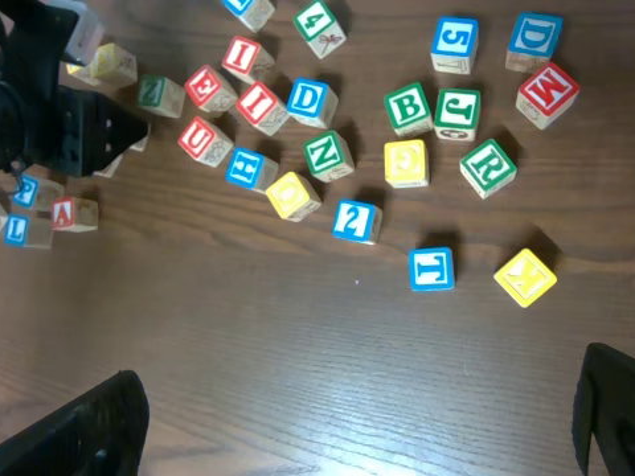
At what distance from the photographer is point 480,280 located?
323 mm

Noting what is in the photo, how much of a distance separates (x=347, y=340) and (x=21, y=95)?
0.307 metres

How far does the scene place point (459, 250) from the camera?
0.330 metres

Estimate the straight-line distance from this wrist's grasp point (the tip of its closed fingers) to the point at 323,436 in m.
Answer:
0.295

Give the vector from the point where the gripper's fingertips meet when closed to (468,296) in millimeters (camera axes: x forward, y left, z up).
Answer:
(231, -111, -11)

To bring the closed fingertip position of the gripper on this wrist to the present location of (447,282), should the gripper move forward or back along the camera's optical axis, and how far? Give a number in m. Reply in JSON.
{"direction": "forward", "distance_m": 0.207}

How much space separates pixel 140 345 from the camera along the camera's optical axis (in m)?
0.433

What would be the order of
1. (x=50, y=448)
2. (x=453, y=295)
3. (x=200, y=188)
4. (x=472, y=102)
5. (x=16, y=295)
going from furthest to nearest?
1. (x=16, y=295)
2. (x=200, y=188)
3. (x=453, y=295)
4. (x=472, y=102)
5. (x=50, y=448)

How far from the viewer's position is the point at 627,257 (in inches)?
11.35

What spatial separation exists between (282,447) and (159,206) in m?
0.255

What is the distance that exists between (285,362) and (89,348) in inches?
8.70

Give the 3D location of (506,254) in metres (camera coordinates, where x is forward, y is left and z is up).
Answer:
(0.318, -0.144, -0.013)

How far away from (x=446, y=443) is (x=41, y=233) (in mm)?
448

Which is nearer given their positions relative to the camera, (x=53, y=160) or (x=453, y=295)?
(x=453, y=295)

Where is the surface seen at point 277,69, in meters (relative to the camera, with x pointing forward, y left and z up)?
(0.402, 0.037, 0.157)

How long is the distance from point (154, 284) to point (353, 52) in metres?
0.290

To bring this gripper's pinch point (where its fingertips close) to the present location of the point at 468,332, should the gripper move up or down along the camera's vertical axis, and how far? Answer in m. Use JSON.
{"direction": "down", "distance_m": 0.039}

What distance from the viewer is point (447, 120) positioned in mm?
312

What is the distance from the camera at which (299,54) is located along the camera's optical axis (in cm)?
39.4

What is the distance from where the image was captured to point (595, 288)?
0.964ft

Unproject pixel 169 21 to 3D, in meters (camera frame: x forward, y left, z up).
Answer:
(0.451, 0.151, 0.224)

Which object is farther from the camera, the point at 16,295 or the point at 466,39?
the point at 16,295

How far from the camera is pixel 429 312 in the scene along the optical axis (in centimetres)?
33.5

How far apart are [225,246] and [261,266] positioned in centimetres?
4.2

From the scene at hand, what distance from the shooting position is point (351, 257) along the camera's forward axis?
36.2 cm

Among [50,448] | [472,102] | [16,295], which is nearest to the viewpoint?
[50,448]

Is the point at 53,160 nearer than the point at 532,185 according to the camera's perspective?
No
